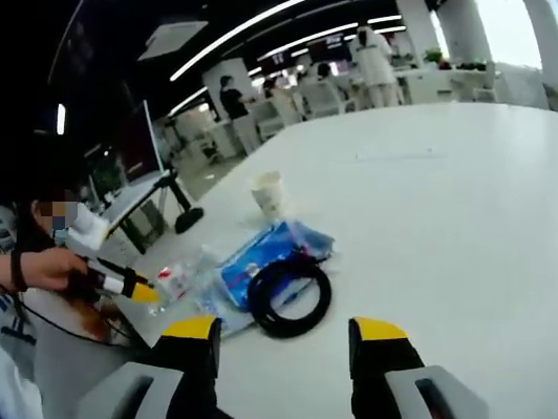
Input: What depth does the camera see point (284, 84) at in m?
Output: 3.260 m or so.
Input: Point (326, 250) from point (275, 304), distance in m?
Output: Around 0.100 m.
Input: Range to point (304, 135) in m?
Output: It's about 0.912 m away.
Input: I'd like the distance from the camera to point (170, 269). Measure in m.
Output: Maybe 0.343 m.
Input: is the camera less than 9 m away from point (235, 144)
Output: Yes
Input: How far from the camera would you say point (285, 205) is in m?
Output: About 0.428 m.
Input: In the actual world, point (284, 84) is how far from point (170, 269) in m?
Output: About 3.647 m.
